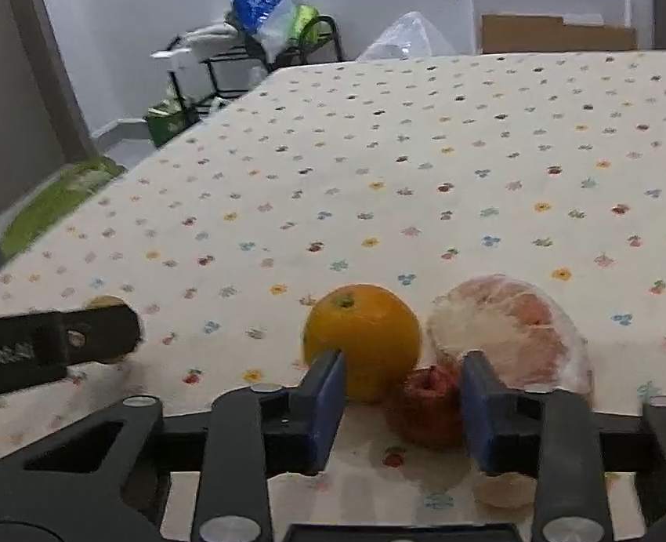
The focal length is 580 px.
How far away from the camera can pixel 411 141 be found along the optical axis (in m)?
0.34

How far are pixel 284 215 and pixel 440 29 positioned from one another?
1.54 meters

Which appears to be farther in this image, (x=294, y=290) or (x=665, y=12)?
(x=665, y=12)

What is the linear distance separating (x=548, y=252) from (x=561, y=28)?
143.2cm

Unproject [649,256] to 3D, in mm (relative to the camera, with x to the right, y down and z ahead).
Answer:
(126, -4, 210)

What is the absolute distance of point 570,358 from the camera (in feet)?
0.53

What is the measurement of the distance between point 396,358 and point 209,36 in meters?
1.90

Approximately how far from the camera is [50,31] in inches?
89.65

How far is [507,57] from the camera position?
0.43 meters

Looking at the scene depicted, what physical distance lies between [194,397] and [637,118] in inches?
11.08

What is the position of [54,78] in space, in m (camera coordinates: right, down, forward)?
(-1.296, -0.841, 2.353)

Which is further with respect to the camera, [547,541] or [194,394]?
[194,394]

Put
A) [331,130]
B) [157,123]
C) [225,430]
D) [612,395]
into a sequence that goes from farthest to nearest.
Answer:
[157,123], [331,130], [612,395], [225,430]

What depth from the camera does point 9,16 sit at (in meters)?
2.20

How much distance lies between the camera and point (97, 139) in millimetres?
2629

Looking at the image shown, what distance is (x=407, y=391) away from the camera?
0.553ft

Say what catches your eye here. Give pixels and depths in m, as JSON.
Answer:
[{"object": "small red fruit", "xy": [430, 404], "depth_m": 0.164}]

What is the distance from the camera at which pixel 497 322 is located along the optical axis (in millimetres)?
182
